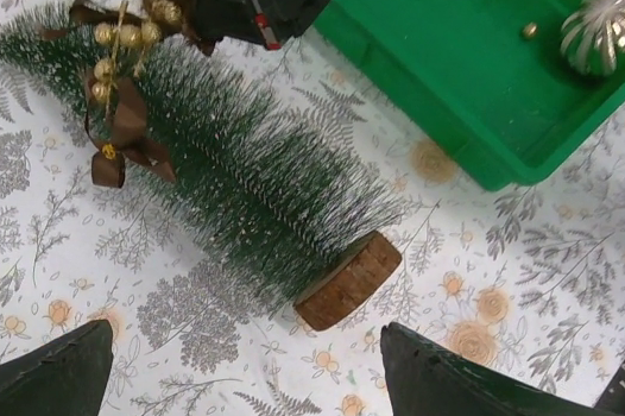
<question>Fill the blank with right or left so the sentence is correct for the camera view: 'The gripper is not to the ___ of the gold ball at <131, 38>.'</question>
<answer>left</answer>
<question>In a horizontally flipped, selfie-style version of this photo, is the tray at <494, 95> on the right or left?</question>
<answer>left</answer>
